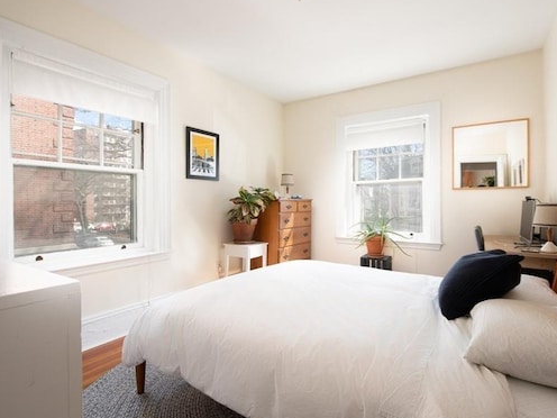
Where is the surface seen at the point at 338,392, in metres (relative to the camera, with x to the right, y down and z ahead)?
(0.21, 0.61, 1.00)

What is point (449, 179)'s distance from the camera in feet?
10.8

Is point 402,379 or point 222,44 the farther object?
point 222,44

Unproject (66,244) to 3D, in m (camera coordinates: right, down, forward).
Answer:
(-1.68, 0.28, 2.59)

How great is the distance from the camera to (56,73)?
2.40 metres

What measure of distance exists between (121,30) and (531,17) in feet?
11.4

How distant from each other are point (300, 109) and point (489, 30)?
2.49 m

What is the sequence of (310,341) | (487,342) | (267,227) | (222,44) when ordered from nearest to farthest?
(487,342)
(310,341)
(222,44)
(267,227)

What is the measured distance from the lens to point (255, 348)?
1257 millimetres

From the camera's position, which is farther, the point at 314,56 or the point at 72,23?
the point at 314,56

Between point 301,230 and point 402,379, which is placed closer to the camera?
point 402,379

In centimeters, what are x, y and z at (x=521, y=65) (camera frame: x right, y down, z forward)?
(249, -146, 286)

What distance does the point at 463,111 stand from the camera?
3188 mm

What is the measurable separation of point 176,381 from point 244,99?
10.5ft

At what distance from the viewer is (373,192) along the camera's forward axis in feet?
13.1

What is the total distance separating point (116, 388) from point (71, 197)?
152 centimetres

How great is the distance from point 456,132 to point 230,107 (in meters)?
2.67

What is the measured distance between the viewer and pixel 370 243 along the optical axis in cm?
362

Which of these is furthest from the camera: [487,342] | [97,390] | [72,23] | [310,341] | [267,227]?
[267,227]

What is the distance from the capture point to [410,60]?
3.11 meters

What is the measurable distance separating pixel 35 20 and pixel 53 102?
54 centimetres

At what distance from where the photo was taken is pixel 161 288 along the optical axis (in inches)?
120

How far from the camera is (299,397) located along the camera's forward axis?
107 centimetres
